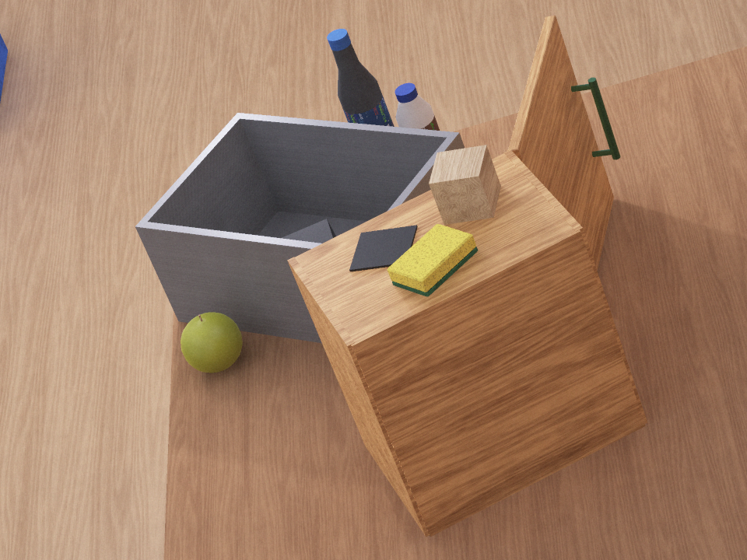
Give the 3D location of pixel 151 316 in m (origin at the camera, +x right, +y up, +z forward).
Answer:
(-0.410, -0.067, 4.792)

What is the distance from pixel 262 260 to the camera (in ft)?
11.226

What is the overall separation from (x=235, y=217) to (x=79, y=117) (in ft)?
6.063

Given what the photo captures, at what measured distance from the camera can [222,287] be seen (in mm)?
3510

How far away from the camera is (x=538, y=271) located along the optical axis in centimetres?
297.1

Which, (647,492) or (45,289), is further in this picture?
(45,289)

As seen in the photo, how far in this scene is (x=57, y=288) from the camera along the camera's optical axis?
16.284 feet

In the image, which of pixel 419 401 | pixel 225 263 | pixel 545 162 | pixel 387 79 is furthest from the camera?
pixel 387 79

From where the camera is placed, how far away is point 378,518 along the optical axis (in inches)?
124.25

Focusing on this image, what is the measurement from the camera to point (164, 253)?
3530 millimetres

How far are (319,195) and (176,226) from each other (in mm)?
272

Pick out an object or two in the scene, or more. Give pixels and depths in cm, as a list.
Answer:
- sponge [433, 260]: 296.6 cm
- tile [382, 247]: 305.7 cm

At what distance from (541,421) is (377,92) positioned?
768mm

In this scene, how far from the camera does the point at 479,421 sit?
9.986 ft

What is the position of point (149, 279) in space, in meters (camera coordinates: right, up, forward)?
(-0.421, 0.001, 4.890)

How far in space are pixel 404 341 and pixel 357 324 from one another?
0.057m

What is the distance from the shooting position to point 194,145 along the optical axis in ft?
17.133

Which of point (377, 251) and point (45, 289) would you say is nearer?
point (377, 251)
